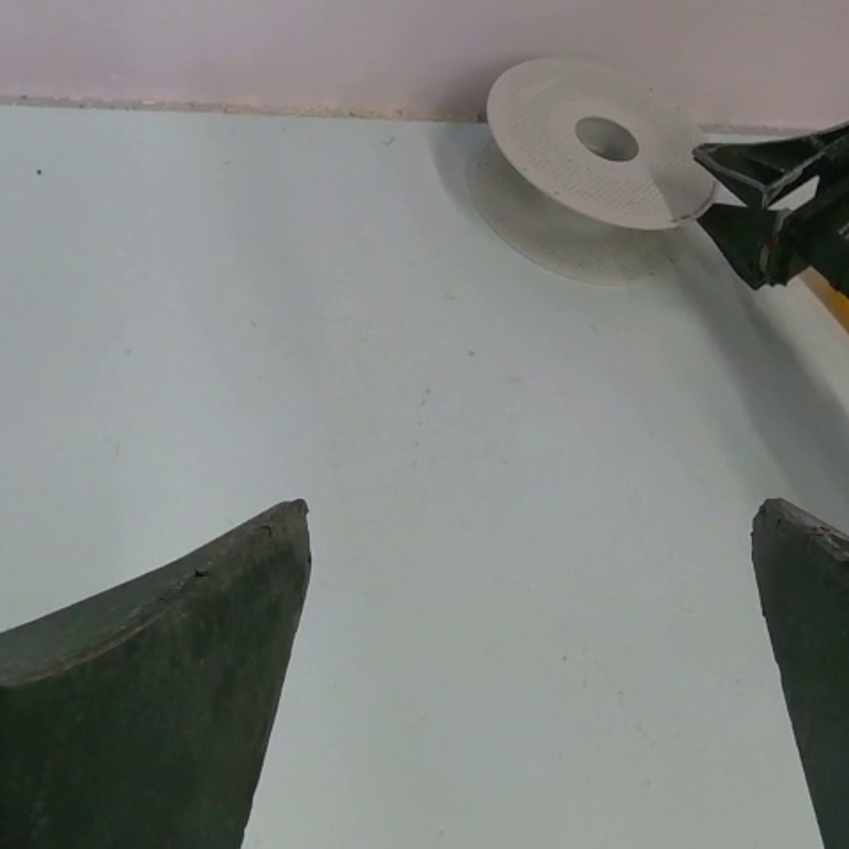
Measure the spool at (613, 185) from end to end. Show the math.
True span: about 16.9 cm
Opposite edges: (489, 123), (687, 222)
Span in pixels = sqrt((687 - 489)^2 + (222 - 123)^2) = 221 px
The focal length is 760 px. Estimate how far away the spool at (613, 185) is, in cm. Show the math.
Depth = focal length * true span / span in pixels = 760 * 16.9 / 221 = 58.1 cm
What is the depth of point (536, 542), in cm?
47.5
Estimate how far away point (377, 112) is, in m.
0.666
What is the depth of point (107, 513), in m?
0.404
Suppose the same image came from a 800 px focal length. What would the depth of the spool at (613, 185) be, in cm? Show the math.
Depth = focal length * true span / span in pixels = 800 * 16.9 / 221 = 61.2 cm
